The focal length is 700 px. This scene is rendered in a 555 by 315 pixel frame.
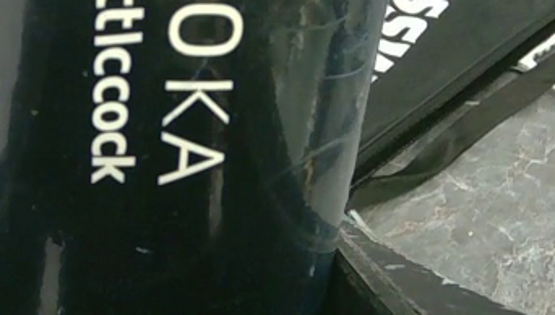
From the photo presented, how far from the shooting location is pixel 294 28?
78 mm

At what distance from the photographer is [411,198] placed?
46.0cm

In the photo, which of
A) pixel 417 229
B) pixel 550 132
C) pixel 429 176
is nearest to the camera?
pixel 417 229

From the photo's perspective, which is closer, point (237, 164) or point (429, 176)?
point (237, 164)

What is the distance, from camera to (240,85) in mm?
78

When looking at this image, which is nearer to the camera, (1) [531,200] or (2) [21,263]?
(2) [21,263]

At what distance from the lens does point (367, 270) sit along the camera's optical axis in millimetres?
107

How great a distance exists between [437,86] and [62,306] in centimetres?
45.3

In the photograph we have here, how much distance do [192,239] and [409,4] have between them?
0.557 meters

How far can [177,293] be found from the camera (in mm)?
85

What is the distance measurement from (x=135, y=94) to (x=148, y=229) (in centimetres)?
1.7

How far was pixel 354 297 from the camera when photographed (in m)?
0.109

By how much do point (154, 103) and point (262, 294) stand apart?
3.1 centimetres

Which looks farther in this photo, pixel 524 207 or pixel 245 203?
pixel 524 207

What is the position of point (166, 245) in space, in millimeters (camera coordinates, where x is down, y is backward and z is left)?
(10, -82, 13)

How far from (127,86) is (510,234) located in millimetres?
404

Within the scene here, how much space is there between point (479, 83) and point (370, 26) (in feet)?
1.516

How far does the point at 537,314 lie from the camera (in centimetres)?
40.6

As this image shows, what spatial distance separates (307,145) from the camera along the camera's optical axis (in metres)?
0.087

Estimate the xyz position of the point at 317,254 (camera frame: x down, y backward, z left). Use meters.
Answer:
(0.013, -0.098, -0.005)

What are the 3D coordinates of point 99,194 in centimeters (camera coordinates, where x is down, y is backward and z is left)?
(0.4, -7.8, 2.0)

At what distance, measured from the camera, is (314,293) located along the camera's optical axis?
102 millimetres

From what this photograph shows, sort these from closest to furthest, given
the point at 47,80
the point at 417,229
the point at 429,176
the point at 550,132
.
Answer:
the point at 47,80 → the point at 417,229 → the point at 429,176 → the point at 550,132
